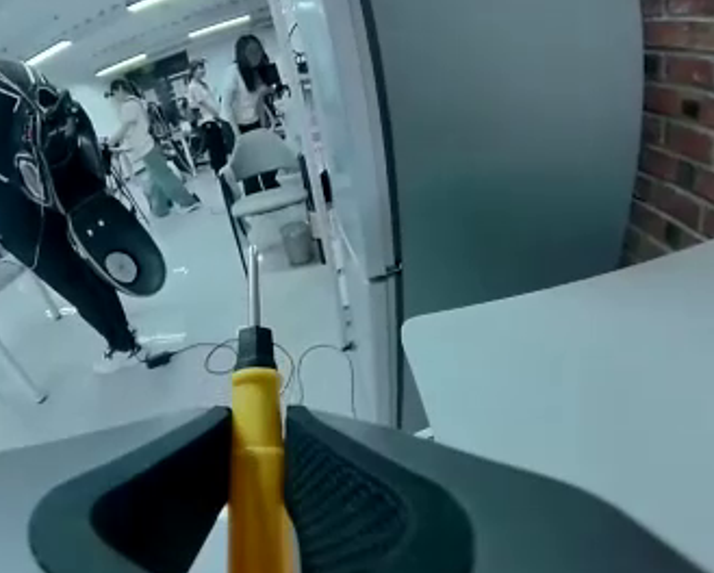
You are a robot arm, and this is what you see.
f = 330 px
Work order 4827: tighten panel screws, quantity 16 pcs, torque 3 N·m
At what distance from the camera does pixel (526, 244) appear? 57.7cm
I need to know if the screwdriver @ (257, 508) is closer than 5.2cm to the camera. No
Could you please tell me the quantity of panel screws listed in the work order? The work order lists 16 pcs of panel screws.
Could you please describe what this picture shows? A gripper holds a screwdriver with a yellow handle beside a pale table, while several people stand in a bright room in the background.
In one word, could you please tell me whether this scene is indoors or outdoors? Indoors
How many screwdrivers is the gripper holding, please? Just one screwdriver
